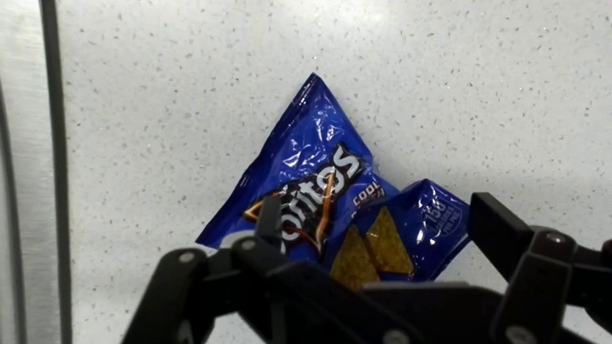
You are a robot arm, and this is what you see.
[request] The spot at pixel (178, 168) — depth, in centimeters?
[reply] 23.3
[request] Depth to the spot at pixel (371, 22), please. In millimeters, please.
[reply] 225
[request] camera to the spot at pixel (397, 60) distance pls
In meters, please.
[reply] 0.232
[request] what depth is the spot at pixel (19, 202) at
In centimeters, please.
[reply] 22.5
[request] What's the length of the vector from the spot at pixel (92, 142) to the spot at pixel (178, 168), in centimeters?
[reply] 5.5
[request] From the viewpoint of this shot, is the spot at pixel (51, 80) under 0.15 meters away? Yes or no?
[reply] no
